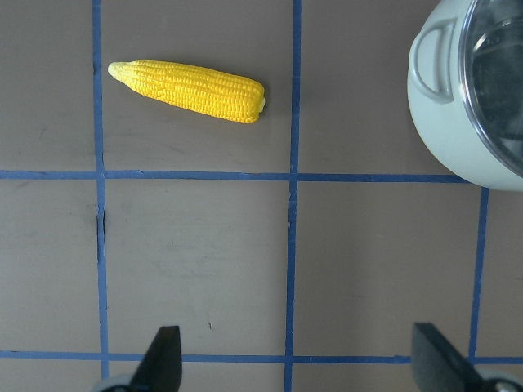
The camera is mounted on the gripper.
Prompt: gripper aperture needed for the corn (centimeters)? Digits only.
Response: 4.8

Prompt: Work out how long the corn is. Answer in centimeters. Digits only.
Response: 18.4

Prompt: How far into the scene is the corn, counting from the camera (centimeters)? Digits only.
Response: 41.3

